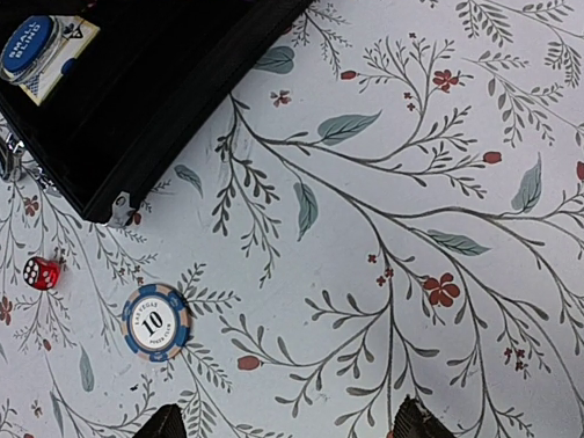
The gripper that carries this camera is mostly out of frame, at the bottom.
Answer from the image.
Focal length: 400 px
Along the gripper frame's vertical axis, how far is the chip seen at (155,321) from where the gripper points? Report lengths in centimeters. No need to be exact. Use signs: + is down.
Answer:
4
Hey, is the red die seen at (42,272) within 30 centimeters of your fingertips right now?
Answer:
Yes
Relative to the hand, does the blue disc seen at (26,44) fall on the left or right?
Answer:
left
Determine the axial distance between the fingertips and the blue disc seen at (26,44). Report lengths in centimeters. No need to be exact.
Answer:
18
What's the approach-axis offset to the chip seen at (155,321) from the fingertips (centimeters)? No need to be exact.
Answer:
9
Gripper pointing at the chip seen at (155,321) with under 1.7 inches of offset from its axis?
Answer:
No
